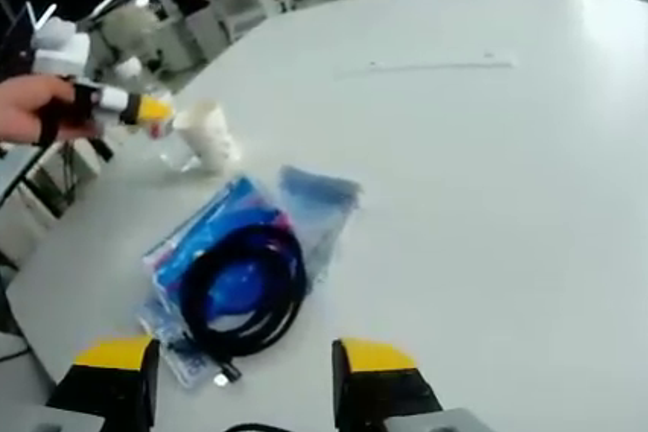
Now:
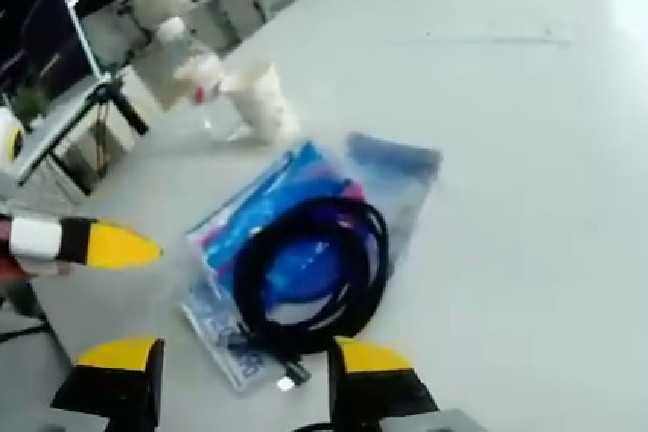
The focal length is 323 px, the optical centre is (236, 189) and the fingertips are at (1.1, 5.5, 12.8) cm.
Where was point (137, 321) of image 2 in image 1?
[102, 332]
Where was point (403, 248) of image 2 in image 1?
[322, 268]
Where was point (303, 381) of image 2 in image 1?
[236, 378]
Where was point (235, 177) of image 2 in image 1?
[185, 205]
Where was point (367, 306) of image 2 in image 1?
[287, 317]
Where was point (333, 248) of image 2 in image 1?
[262, 269]
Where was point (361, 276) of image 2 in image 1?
[283, 292]
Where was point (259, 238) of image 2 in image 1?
[201, 260]
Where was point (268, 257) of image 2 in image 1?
[209, 277]
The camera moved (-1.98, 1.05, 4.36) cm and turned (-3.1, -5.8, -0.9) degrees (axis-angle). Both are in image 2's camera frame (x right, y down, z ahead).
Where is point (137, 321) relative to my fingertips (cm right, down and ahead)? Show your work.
In image 1: (102, 332)
Lens distortion: too large to triangulate
Estimated depth ≈ 26.9 cm
Right of the camera ≈ -9.1 cm
Down from the camera ≈ 12.2 cm
Offset = (right, down, depth) − fingertips = (-9.1, 12.2, 26.9) − (1.1, 5.5, 12.8) = (-10.2, 6.7, 14.1) cm
Would closing now pinch that exact spot? no
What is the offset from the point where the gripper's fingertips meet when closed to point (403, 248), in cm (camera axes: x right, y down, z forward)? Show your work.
In image 1: (322, 268)
Lens distortion: too large to triangulate
Estimated depth ≈ 18.5 cm
Right of the camera ≈ 10.7 cm
Down from the camera ≈ 3.8 cm
Offset = (right, down, depth) − fingertips = (10.7, 3.8, 18.5) − (1.1, 5.5, 12.8) = (9.6, -1.7, 5.7) cm
Would closing now pinch that exact spot? no
